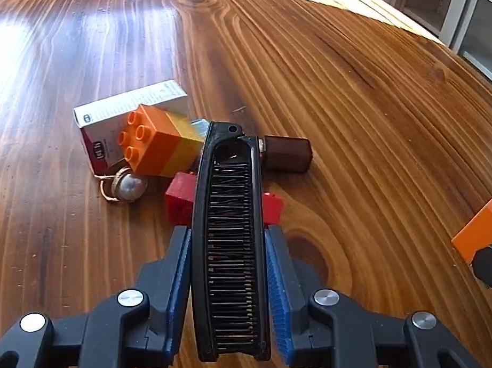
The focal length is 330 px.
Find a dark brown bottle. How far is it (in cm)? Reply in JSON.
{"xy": [285, 154], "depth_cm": 22.8}
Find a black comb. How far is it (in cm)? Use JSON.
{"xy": [228, 248], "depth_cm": 11.5}
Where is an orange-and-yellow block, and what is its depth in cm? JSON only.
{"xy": [157, 142], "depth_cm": 18.8}
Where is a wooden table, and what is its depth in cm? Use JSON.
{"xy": [16, 142], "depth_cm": 24.1}
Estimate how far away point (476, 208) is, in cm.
22.3
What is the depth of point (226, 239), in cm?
11.7
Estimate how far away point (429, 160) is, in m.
0.26
